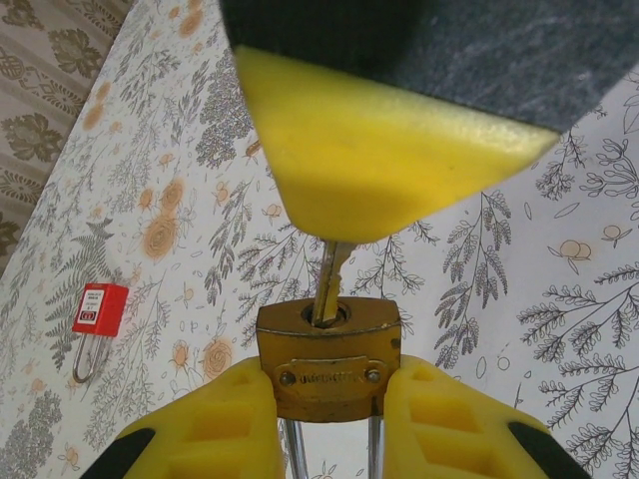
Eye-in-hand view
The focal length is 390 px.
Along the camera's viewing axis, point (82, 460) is 316 millimetres out.
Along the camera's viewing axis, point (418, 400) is 72 millimetres out.
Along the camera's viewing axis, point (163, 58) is 478 millimetres out.
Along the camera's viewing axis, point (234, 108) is 376 millimetres out.
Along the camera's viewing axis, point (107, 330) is 341 millimetres out.
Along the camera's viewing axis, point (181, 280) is 331 millimetres out.
